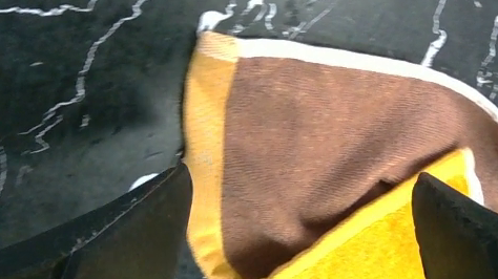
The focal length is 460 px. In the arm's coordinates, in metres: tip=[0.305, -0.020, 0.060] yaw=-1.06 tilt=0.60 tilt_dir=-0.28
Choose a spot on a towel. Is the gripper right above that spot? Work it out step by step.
Towel: at (320, 125)
Spot straight below the gripper: (255, 124)
Error right in the picture ~ 0.028 m
Error up in the picture ~ -0.005 m
Picture right, in the arm's axes = (cos(yaw), sin(yaw)) = (cos(-1.06), sin(-1.06)) = (0.489, -0.872)
Picture up, in the arm's axes = (-sin(yaw), cos(yaw)) = (0.872, 0.489)
Move = error right * picture right + error up * picture up = 0.028 * (0.489, -0.872) + (-0.005) * (0.872, 0.489) = (0.009, -0.027) m
Target = tip + move = (0.305, -0.020) + (0.009, -0.027) = (0.314, -0.047) m
Distance to move = sqrt(0.009**2 + (-0.027)**2) = 0.028 m
Lined up (within 0.02 m)? 0.028 >= 0.02, so no
